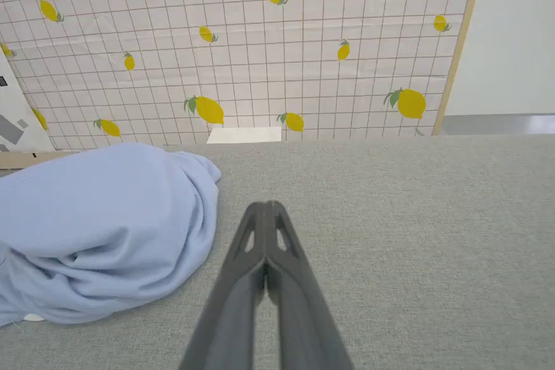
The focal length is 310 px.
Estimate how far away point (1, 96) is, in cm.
98.6
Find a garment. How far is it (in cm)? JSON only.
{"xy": [94, 221], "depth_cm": 22.6}
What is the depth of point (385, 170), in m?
0.367
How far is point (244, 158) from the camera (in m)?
0.415
